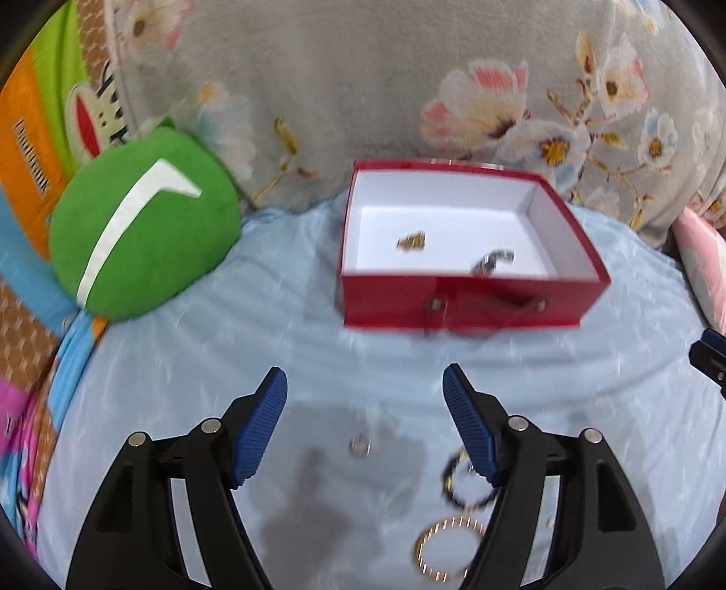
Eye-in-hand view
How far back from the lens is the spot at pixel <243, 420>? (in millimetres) Estimated at 76 millimetres.
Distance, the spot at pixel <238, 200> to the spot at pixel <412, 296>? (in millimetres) My estimate is 385 millimetres.
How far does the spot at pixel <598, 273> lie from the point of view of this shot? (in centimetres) Approximately 25.9 centimetres.
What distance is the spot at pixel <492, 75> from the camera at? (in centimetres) Depth: 28.6 centimetres.
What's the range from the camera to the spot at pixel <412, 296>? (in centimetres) It's about 27.2 centimetres away.
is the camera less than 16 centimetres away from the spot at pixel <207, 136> No.
